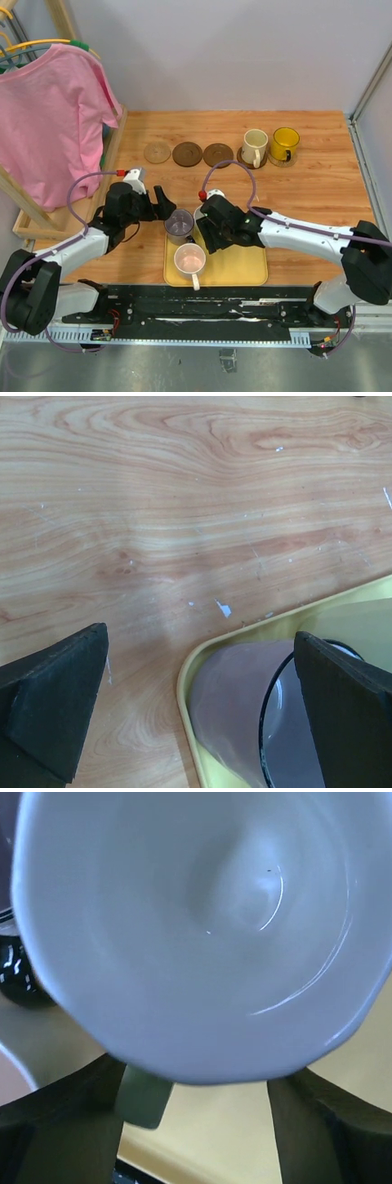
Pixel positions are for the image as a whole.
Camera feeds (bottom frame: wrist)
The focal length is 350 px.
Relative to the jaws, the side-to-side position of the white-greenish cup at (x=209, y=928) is 0.004m right.
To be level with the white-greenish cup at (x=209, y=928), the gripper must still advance 0.060m.
